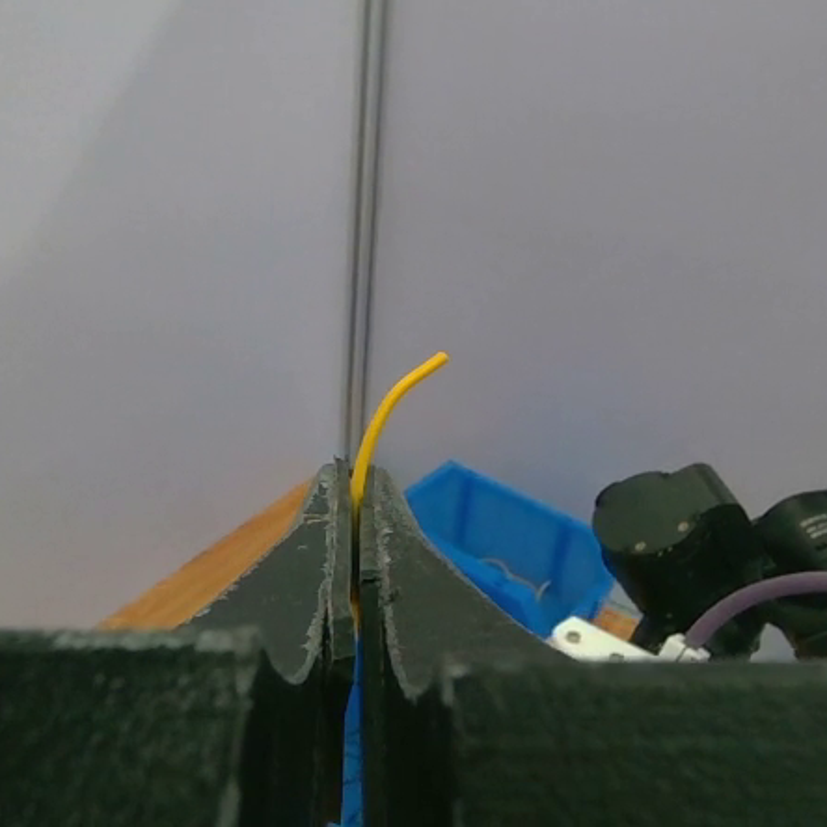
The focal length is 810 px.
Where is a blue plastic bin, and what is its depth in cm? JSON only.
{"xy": [526, 552], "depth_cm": 97.6}
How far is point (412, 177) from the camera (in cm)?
100.4
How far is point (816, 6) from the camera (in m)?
0.706
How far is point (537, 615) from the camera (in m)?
0.895
